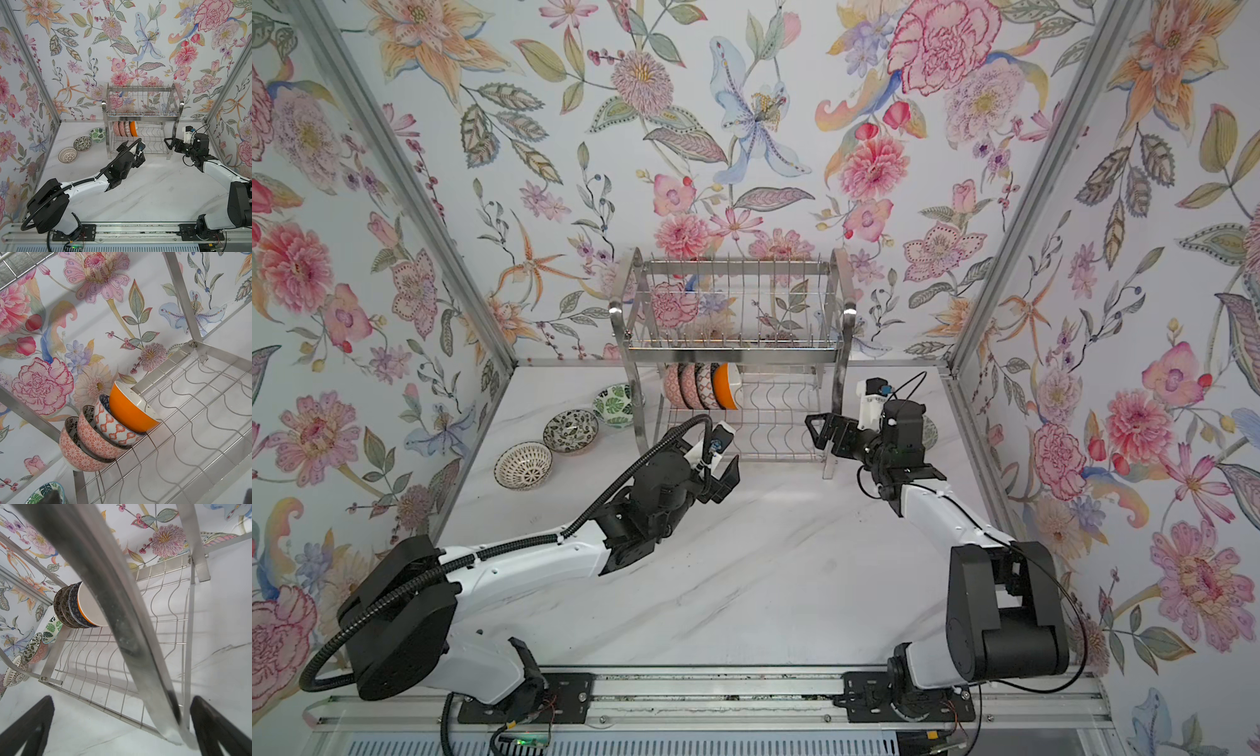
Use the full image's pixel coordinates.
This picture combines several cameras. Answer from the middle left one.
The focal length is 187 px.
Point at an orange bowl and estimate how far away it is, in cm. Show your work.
Position in the image: (131, 408)
Endpoints: (110, 393), (153, 428)
Apparent span = √((153 - 110)² + (428 - 393)²) = 55 px
Actual span ≈ 9.4 cm
Depth = focal length × actual span / apparent span = 187 × 9.4 / 55 = 32.0 cm
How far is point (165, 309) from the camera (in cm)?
53.4
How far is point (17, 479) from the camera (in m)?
0.532
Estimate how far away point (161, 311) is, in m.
0.531
